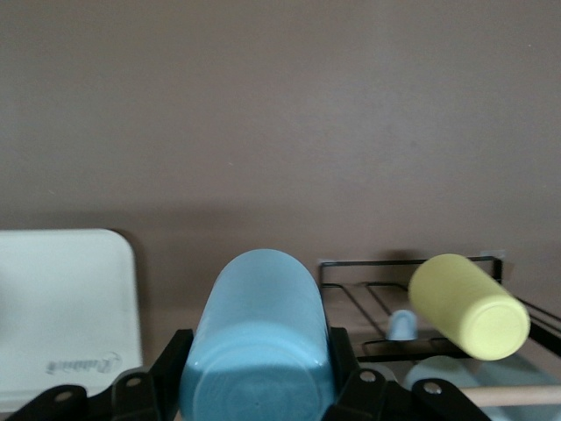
Can you tell how far point <415, 67> is from the camera?
=> ~15.5 inches
Say which is more distant from the camera: point <233, 28> or the light blue cup at <259, 294>.
=> point <233, 28>
